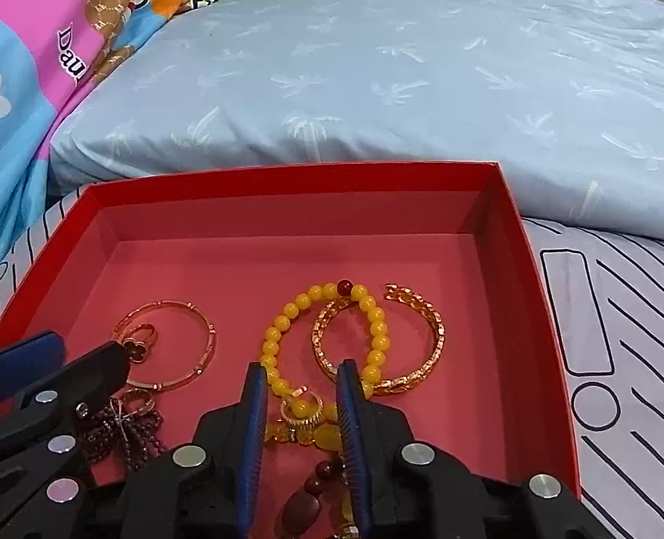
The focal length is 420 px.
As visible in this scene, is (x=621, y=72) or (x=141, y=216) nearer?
(x=141, y=216)

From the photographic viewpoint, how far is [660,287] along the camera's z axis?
0.186m

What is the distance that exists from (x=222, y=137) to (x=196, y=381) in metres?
0.170

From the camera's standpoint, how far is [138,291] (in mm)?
225

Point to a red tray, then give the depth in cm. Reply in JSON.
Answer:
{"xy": [299, 178], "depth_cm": 21.3}

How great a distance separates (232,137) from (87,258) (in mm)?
126

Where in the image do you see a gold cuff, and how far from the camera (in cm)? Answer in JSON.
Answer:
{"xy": [427, 340], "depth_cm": 18.7}

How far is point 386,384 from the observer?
0.541 feet

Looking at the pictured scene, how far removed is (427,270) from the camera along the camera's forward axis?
0.702 feet

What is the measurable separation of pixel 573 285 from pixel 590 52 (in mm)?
326

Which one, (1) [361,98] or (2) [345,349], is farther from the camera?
(1) [361,98]

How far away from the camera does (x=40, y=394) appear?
0.093 meters

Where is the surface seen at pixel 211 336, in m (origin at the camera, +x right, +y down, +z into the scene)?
(-0.059, 0.033, 0.197)

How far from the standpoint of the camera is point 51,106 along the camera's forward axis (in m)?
0.326

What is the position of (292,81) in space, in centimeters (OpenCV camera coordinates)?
(-3.0, -15.2, 31.3)

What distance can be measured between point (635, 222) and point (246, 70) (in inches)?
13.05

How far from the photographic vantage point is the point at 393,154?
9.50 inches

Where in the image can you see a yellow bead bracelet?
[279,333]

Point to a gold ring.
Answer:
(302, 404)

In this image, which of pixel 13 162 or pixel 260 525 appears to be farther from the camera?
pixel 13 162

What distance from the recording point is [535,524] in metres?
0.053
